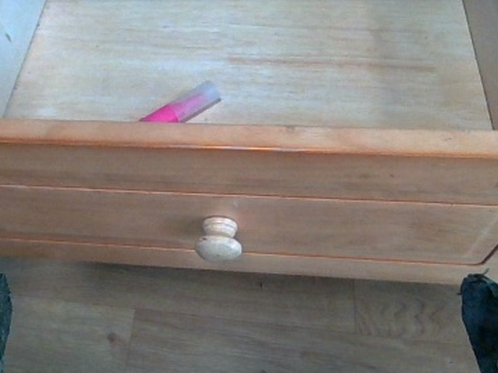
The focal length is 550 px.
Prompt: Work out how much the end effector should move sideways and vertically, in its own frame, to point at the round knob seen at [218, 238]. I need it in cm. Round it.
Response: Aligning the claw with the round knob seen at [218, 238] in the gripper's own frame takes 1 centimeter right and 11 centimeters down.

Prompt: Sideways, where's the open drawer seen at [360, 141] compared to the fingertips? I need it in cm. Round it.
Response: About 7 centimeters right, I think.

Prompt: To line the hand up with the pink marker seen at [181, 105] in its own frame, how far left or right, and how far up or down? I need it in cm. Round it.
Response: It's 1 centimeter left and 8 centimeters down in the gripper's frame.

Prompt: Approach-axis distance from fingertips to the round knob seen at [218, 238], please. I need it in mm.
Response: It's 155 millimeters.

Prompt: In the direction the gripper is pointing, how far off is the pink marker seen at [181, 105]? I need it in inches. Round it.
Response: That'd be 11 inches.

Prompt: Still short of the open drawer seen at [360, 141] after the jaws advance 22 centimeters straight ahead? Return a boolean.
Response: false

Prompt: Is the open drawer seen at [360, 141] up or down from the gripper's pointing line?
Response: The gripper should go down.

